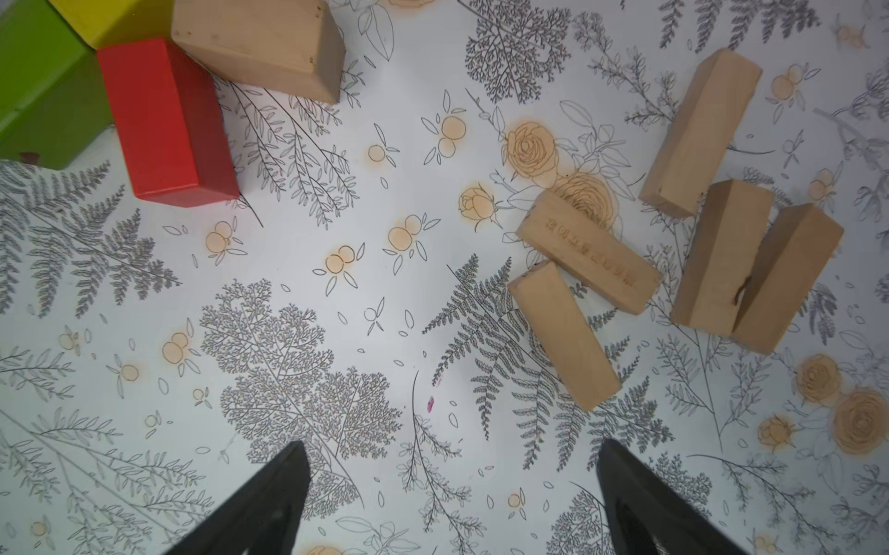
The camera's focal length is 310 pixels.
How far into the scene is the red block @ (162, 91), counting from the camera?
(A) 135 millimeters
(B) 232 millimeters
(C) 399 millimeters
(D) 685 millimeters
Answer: A
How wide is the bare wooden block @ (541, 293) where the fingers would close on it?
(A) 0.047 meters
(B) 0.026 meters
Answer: B
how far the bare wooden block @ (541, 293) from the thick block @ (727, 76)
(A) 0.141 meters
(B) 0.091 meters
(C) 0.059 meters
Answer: A
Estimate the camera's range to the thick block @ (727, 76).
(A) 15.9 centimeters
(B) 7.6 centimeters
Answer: A
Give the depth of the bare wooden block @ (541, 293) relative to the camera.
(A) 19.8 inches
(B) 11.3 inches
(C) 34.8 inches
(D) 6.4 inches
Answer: D
